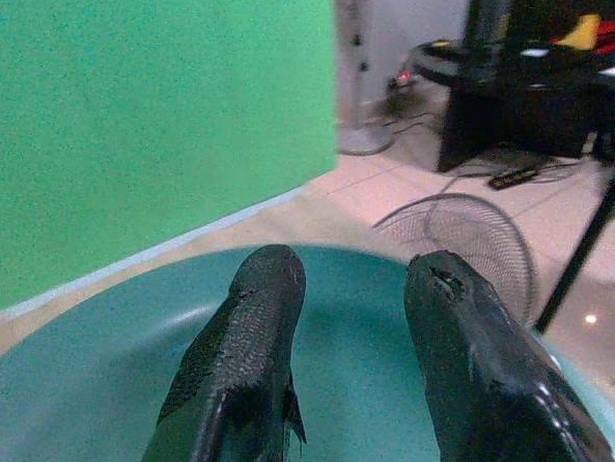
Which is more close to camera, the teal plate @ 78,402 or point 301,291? point 301,291
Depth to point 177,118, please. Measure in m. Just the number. 0.235
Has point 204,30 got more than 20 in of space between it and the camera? no
